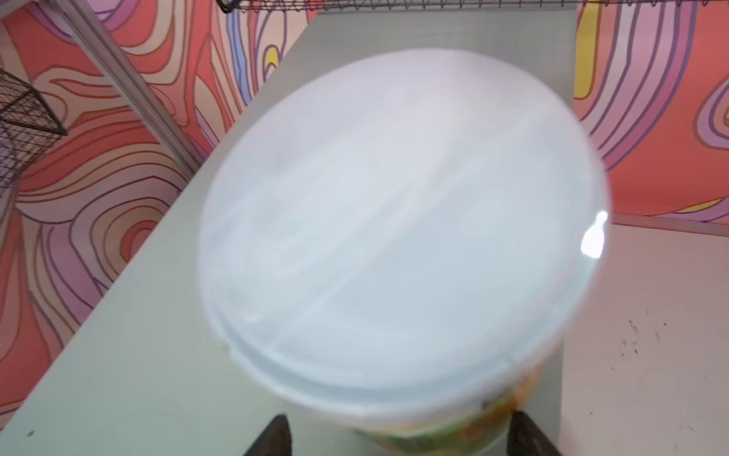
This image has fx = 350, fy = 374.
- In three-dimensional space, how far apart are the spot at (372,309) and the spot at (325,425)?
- 8.4 cm
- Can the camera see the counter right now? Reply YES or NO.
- YES
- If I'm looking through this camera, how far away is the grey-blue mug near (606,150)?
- I can't see the grey-blue mug here.
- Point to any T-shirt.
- No T-shirt in view, so I can't say.
